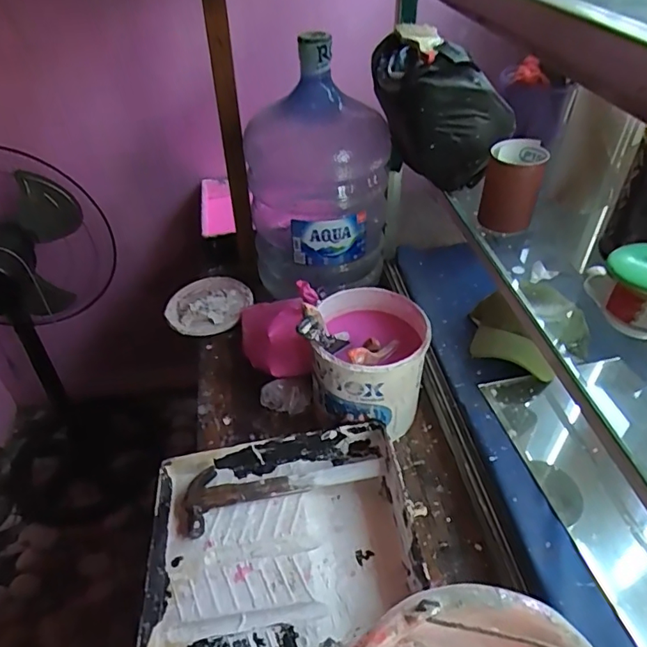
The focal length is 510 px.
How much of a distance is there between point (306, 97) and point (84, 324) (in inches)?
53.12

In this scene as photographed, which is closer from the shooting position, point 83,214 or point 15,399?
point 83,214

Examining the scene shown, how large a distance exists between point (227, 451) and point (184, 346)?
1179 mm

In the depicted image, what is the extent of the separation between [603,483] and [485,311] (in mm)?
495

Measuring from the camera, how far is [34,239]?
1408mm

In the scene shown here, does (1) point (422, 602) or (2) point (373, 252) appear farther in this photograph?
(2) point (373, 252)

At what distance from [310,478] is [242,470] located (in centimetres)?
11.4

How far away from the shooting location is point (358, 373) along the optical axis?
0.695 meters

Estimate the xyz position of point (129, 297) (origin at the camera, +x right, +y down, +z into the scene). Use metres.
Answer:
(-0.666, -0.089, 1.744)

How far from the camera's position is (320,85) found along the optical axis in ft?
2.745

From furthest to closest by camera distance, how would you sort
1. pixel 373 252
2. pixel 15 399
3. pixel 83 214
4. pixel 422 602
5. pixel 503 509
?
pixel 15 399
pixel 83 214
pixel 373 252
pixel 503 509
pixel 422 602

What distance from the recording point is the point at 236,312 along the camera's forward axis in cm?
107.3

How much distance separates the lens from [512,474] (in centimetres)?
70.9

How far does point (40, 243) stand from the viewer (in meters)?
1.405

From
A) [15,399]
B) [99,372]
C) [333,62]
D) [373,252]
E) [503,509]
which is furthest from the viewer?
[99,372]

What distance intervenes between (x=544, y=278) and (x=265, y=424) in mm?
510

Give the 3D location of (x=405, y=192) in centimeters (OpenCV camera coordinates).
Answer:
(19.6, -31.4, 121.9)

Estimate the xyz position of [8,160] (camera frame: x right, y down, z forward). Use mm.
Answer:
(-807, -417, 1302)

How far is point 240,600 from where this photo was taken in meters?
0.637

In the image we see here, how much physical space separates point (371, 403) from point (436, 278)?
1.408 feet

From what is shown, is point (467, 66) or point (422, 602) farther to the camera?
point (467, 66)

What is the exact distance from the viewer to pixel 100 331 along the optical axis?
72.74 inches

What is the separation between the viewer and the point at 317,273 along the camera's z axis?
96.7cm
